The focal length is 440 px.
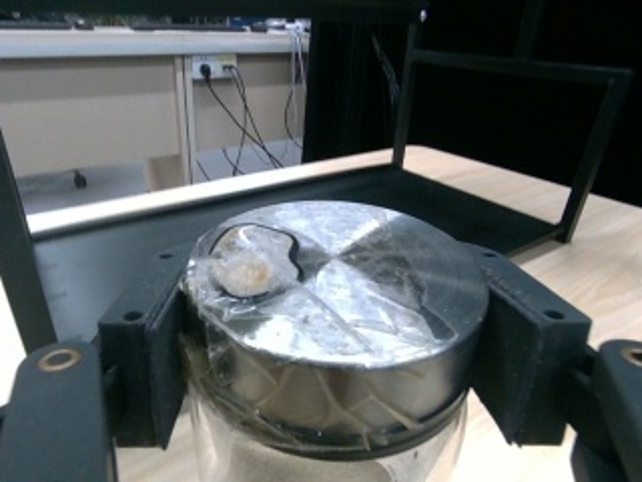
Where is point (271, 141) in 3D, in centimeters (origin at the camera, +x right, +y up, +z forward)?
(-21.0, 41.8, 181.8)

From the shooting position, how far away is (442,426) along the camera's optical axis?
0.257ft

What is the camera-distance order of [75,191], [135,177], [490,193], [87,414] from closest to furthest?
[87,414], [490,193], [75,191], [135,177]

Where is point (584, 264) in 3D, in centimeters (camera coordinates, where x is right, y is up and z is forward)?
(20.5, -1.8, 35.5)

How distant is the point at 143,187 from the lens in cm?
220.9

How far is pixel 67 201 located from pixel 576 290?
2.175 meters

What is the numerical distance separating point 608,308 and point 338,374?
0.302 meters

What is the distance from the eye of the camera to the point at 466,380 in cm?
8.0

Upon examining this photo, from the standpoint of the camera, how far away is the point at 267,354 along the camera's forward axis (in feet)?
0.215

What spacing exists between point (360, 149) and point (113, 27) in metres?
0.977

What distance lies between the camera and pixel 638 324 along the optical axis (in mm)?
286

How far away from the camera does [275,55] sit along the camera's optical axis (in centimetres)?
166.0

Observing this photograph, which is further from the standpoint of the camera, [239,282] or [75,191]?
[75,191]

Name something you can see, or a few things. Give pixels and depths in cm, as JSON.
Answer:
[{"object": "metal-lidded jar", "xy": [336, 332], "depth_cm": 7.0}]

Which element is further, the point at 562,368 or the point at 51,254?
the point at 51,254

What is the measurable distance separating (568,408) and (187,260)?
7.4 centimetres

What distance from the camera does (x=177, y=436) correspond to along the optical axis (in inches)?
7.20

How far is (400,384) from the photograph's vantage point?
0.221 ft
